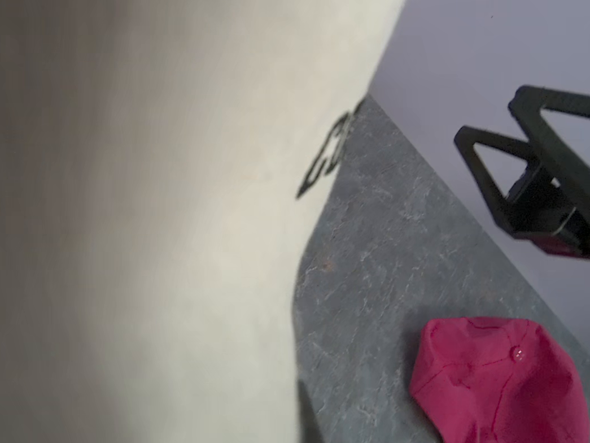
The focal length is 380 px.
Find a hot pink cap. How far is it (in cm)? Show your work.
Pixel: (497, 387)
Opposite edges: (443, 440), (587, 412)
Size in pixels = sqrt((587 - 443)^2 + (440 - 412)^2) = 147 px
Real size: about 14.4 cm
Distance = focal length * real size / size in pixels = 380 * 14.4 / 147 = 37.2 cm
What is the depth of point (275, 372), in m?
0.060
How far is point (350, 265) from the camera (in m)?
0.449
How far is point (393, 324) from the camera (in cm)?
43.0
